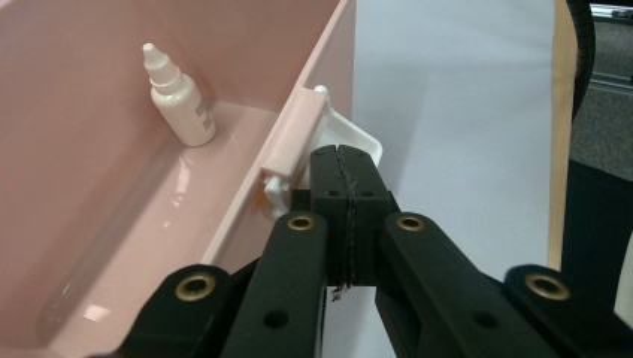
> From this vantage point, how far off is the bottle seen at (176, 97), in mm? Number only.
213
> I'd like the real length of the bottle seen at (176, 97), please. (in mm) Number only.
80
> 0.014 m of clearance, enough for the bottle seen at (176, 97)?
no
